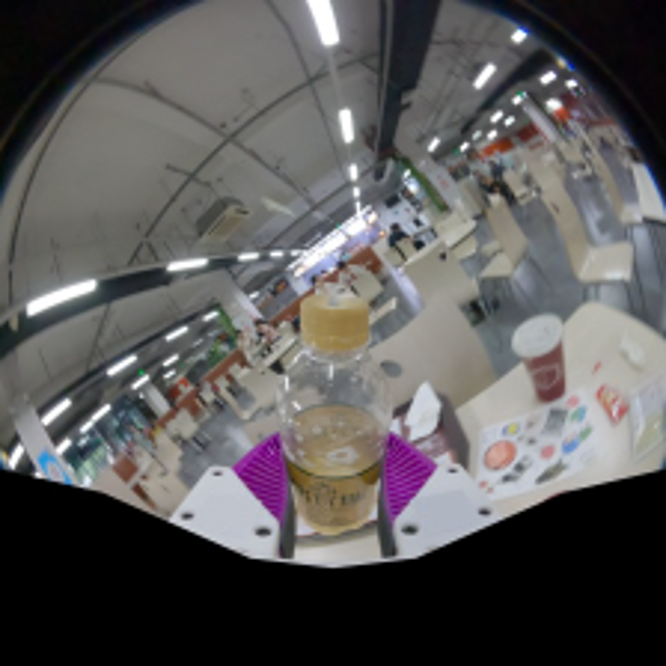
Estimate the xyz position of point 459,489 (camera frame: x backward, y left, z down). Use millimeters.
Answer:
(-73, -45, 57)

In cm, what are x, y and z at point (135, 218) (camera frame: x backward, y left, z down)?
(-277.6, 306.9, -174.0)

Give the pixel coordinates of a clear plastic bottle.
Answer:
[337,388]

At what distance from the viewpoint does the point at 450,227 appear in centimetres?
259.1

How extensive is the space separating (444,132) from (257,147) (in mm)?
5480

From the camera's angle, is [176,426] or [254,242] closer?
[176,426]

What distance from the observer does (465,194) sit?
16.015 ft

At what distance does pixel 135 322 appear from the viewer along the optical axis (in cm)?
500.0

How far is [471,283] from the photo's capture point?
1461 mm

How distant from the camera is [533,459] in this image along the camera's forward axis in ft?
0.81

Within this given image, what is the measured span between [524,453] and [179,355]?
8247 mm

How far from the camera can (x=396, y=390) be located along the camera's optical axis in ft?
2.40

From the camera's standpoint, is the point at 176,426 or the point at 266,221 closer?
the point at 176,426

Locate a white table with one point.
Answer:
(610, 373)

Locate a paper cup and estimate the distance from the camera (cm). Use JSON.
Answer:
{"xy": [542, 355], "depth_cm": 26.3}

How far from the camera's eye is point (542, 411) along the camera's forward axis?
0.30m

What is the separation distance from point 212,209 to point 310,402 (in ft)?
14.53

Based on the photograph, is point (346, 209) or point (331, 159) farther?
point (346, 209)

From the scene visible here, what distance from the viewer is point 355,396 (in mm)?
91

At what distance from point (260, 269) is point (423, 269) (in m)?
6.82
